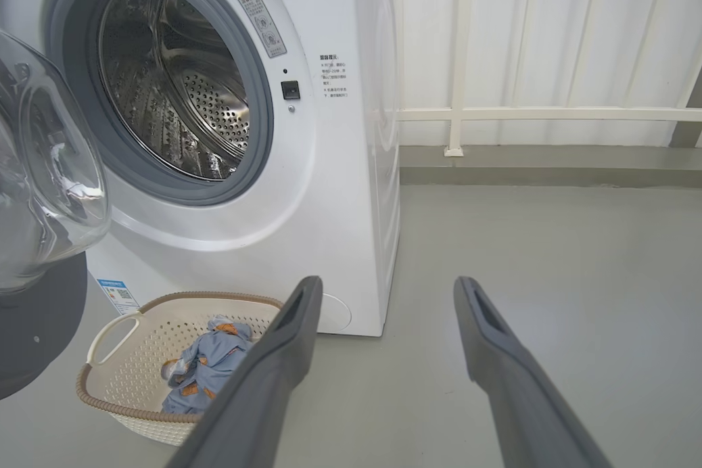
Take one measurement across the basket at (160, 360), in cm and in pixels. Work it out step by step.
True span ≈ 22.5 cm
Edges: (117, 419), (211, 292)
Span in the image = √((211 - 117)² + (419 - 292)²) = 158 px
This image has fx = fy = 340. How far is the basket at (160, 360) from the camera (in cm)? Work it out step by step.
Depth = focal length · true span / span in the image = 340 · 22.5 / 158 = 48.4 cm
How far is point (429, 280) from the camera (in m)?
0.77
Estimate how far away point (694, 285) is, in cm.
69.6
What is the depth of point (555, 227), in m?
0.92
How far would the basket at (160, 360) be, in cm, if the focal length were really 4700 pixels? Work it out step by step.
Depth = focal length · true span / span in the image = 4700 · 22.5 / 158 = 669.3 cm
